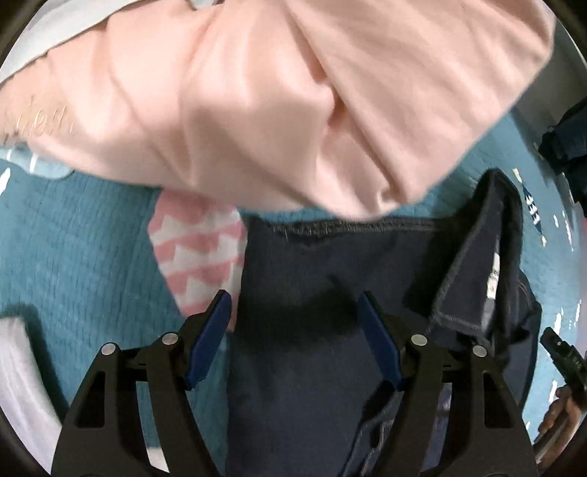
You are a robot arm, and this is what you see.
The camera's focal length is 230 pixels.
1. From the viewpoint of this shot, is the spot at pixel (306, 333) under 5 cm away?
no
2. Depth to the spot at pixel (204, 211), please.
approximately 14.5 cm
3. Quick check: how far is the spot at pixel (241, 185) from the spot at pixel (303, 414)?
approximately 14.5 cm
